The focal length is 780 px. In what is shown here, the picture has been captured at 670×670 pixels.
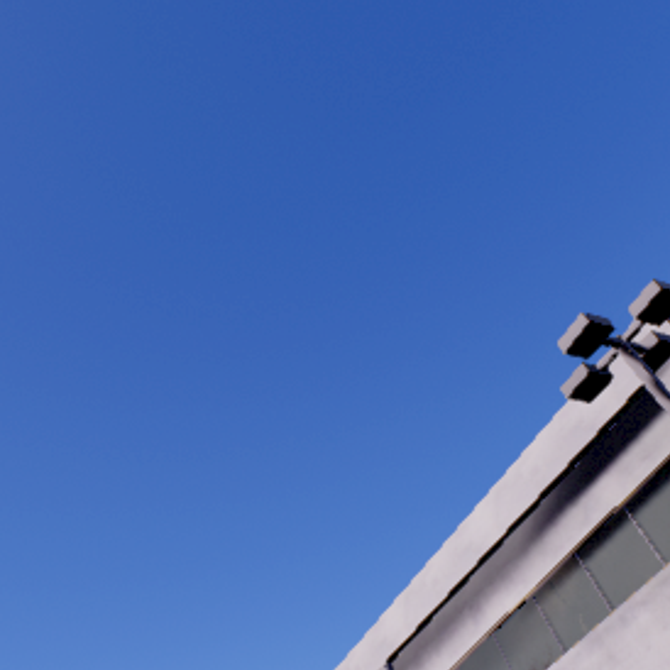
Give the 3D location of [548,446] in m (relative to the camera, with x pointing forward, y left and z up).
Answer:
(15.90, -4.47, -2.41)

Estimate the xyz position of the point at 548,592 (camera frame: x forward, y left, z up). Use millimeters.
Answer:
(15635, -4499, -5461)

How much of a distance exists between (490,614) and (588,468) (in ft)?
13.7

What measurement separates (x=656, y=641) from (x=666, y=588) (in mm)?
993

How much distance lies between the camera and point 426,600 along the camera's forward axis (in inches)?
715

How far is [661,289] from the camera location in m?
12.3

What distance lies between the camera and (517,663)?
16.0 metres

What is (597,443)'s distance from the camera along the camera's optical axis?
15.2 metres

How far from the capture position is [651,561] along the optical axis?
1383 cm

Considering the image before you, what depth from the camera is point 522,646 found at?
1596cm

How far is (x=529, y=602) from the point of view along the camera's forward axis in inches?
630

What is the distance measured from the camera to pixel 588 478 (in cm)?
1523

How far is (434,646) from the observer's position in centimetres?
1803

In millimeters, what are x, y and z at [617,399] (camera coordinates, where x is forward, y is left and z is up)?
(14711, -5424, -1334)
